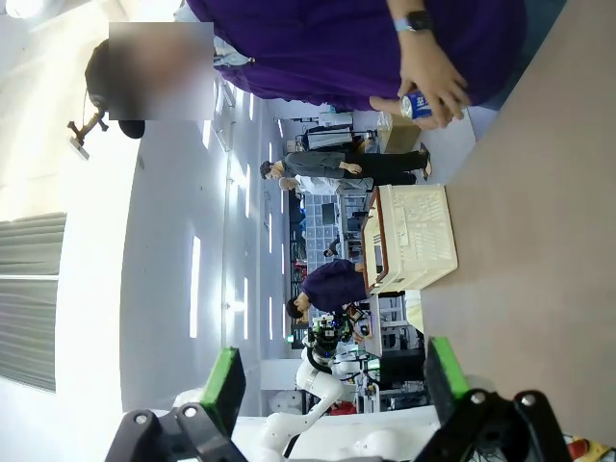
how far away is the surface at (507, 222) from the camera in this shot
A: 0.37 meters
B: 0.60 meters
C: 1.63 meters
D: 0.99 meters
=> B: 0.60 meters
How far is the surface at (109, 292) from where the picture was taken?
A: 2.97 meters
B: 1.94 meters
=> B: 1.94 meters
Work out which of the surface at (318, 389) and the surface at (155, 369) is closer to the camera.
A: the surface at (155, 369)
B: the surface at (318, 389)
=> B: the surface at (318, 389)
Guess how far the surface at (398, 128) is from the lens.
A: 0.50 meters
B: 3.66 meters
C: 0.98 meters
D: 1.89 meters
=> B: 3.66 meters
